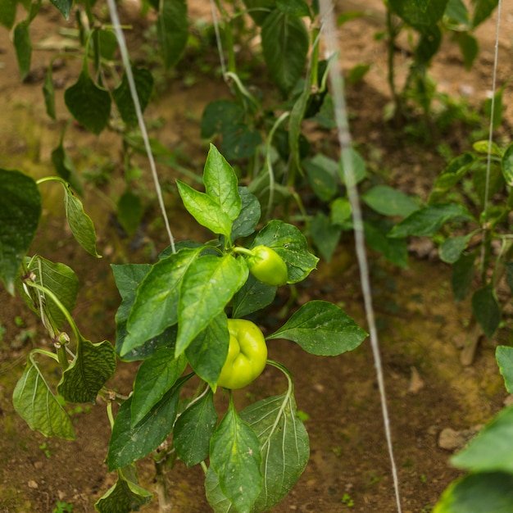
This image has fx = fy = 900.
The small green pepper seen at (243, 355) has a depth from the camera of 0.902 meters.
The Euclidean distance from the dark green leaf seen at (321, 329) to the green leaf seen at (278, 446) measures 0.140 meters.
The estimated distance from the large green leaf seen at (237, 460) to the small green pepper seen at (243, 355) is 0.107 meters.
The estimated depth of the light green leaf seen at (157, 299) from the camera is 0.847 meters.
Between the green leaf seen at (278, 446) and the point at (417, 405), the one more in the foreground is the green leaf seen at (278, 446).
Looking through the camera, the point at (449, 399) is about 1.307 meters away.
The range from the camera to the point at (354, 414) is 1.307 meters.
